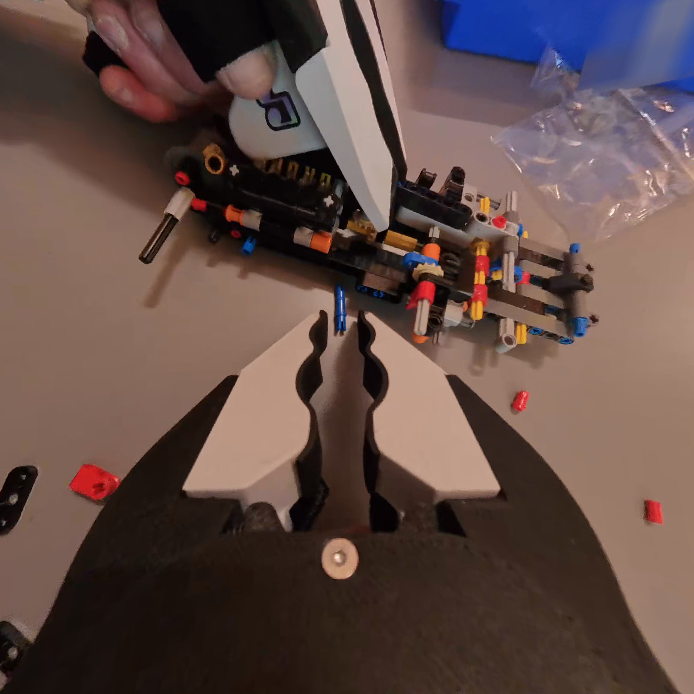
i need the depth for the spot at pixel (284,65)
Reply in plain English. Answer: The camera is 108 mm from the spot at pixel (284,65).
How much distance separates the camera from the blue bin @ (534,15)? Reply in plain English. Answer: About 189 mm.
what is distance of the red connector @ (94,486) to the camera
Reply in plain English. Answer: Around 119 mm.
I'd like to know the distance between the black link @ (12,498) and the red connector @ (94,486). Reply in plain English. Answer: Straight line: 31 mm.
